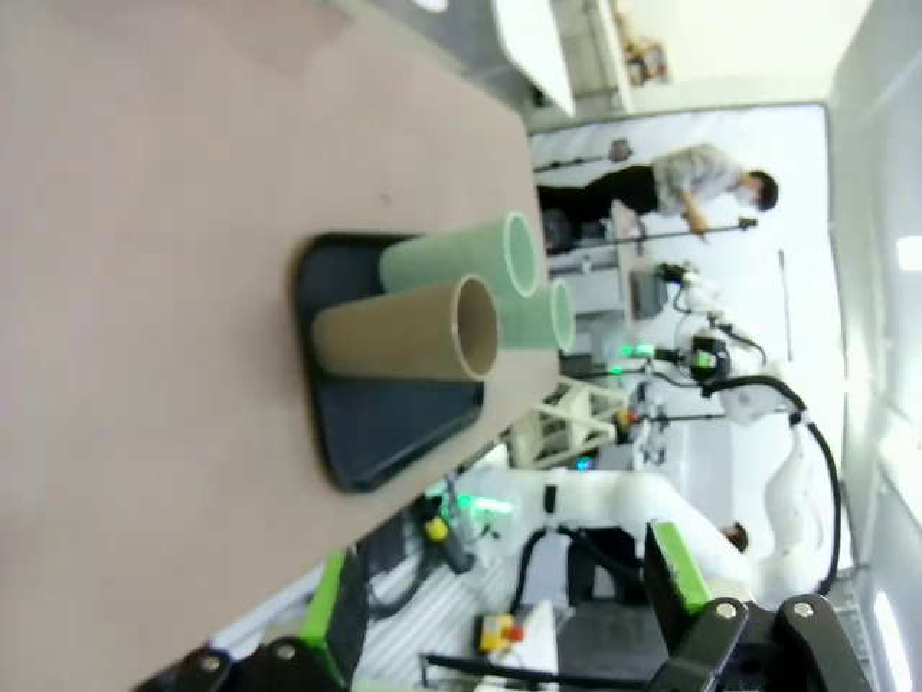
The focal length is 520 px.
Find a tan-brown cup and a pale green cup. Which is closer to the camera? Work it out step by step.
Tan-brown cup: at (430, 332), depth: about 39.9 cm
Pale green cup: at (494, 251), depth: about 49.5 cm
Comparison: 39.9 < 49.5
Closer to the camera: tan-brown cup
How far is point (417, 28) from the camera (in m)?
2.228
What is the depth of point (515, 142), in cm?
101.2
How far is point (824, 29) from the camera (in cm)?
305.9
